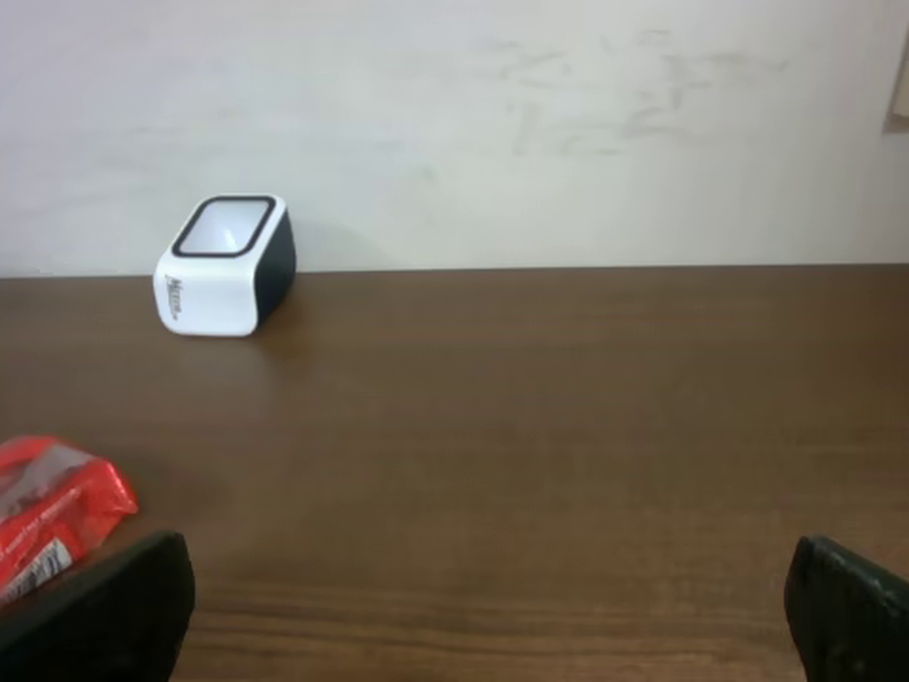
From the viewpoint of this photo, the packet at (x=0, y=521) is 28 cm away.
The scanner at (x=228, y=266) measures 12 cm across.
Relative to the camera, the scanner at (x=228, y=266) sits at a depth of 50 cm.
